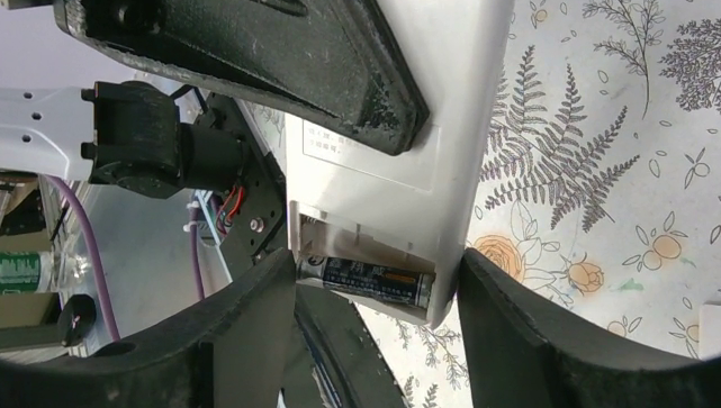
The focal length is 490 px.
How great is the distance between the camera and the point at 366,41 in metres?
0.10

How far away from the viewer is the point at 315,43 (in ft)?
0.34

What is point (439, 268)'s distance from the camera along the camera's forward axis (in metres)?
0.13

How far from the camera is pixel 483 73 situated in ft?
0.33

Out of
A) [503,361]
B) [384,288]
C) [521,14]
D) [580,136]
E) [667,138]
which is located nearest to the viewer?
[503,361]

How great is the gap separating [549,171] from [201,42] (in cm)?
22.6

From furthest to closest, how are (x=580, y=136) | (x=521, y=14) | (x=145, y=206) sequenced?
(x=145, y=206), (x=521, y=14), (x=580, y=136)

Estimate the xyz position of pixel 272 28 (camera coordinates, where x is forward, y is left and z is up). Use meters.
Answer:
(0.107, 0.019, 0.038)

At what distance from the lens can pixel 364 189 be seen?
5.10 inches

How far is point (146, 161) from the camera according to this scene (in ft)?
1.31

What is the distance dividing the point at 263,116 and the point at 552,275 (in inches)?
12.75

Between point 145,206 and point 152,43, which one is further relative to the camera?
point 145,206

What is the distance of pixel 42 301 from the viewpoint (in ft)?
6.97

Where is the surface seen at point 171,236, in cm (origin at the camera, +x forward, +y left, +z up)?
(60.3, 23.1, -4.0)

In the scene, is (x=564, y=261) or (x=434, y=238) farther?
(x=564, y=261)

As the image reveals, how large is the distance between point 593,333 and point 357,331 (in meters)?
0.31

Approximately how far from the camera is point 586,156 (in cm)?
27.0

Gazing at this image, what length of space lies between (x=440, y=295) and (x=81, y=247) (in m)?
0.82

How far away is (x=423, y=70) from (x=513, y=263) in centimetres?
21.7

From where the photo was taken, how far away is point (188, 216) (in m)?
0.58

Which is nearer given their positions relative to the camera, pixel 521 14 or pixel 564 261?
pixel 564 261

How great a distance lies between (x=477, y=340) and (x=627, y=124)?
0.661 feet

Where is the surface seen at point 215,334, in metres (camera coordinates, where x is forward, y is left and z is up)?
(0.082, 0.024, -0.022)
